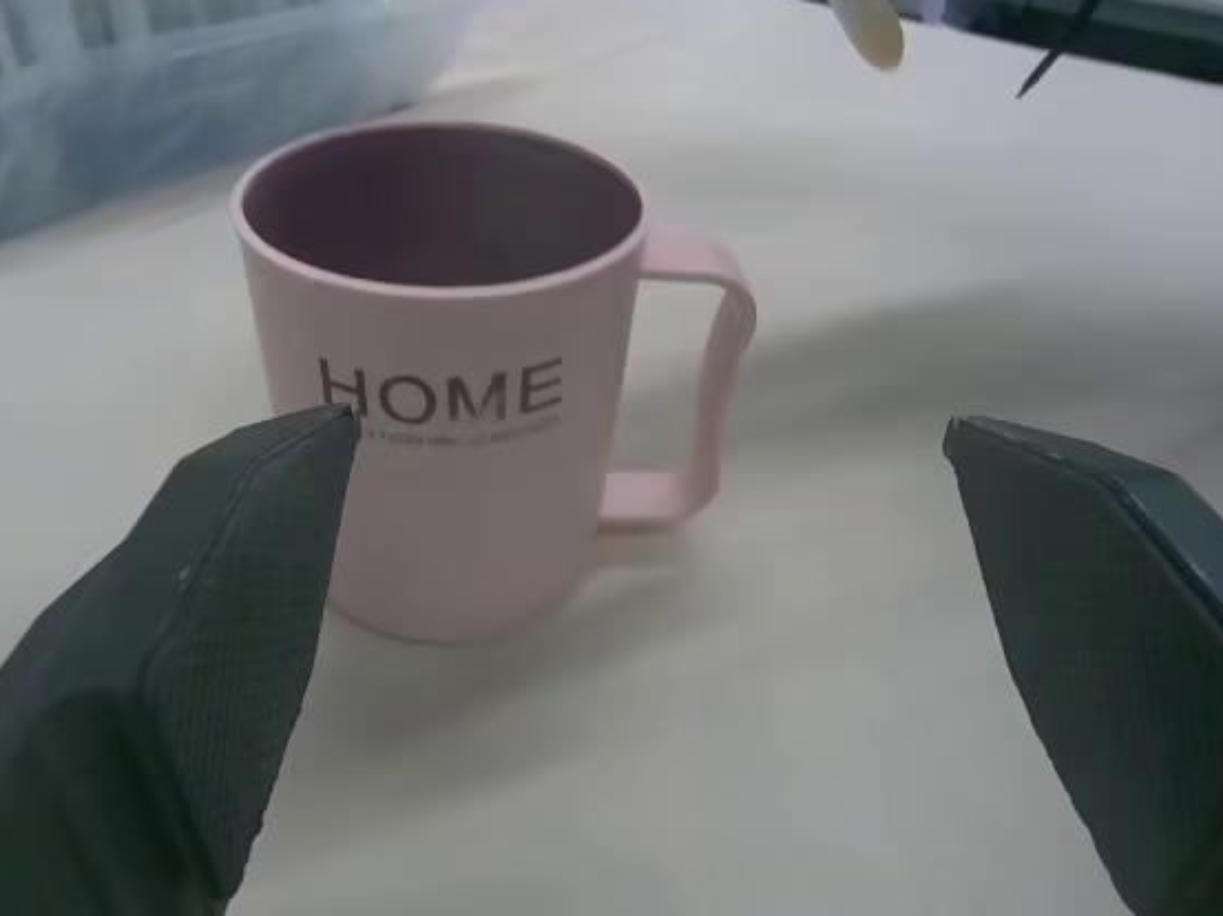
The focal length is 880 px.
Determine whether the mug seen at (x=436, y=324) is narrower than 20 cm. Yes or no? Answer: Yes.
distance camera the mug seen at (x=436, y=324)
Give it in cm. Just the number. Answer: 13.9
